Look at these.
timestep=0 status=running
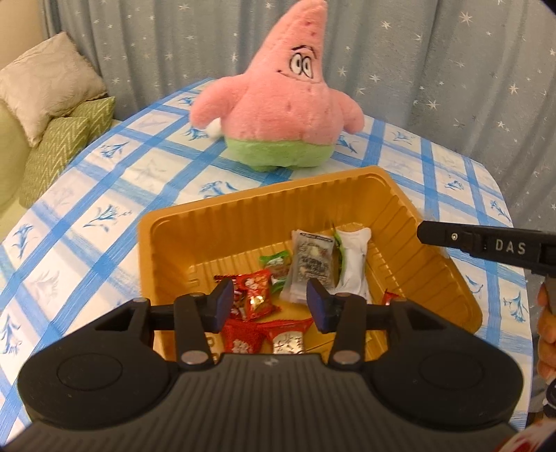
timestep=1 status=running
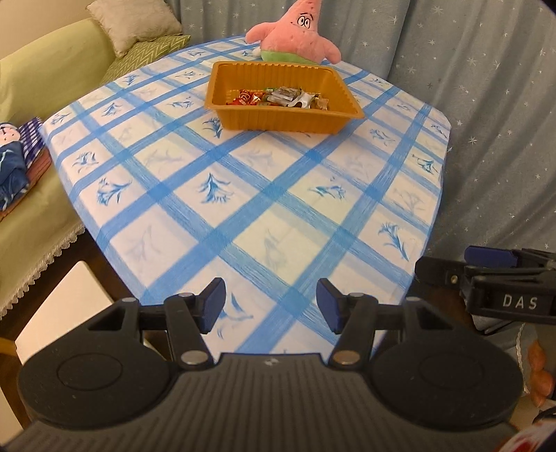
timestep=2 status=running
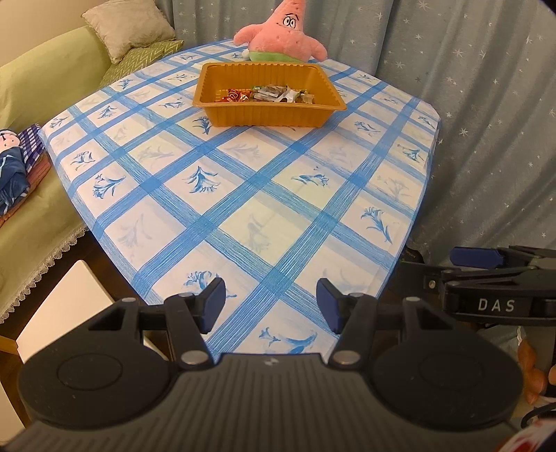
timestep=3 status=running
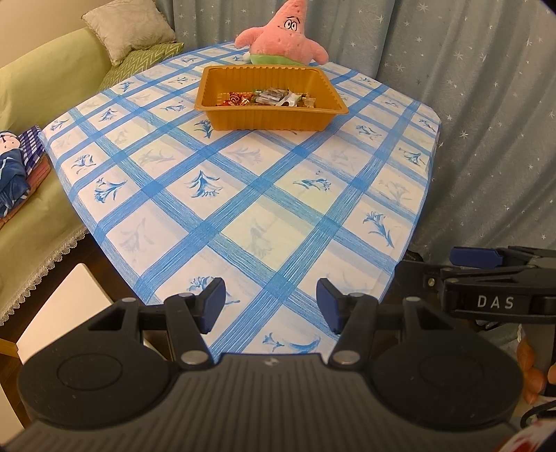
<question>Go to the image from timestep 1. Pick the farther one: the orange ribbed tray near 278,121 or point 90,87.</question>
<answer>Point 90,87</answer>
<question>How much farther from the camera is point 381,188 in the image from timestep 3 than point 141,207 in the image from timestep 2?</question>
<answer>74 mm</answer>
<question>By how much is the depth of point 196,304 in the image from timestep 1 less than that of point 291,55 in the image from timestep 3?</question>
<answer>467 mm</answer>
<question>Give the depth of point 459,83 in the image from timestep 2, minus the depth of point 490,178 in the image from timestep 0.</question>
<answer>150 mm</answer>
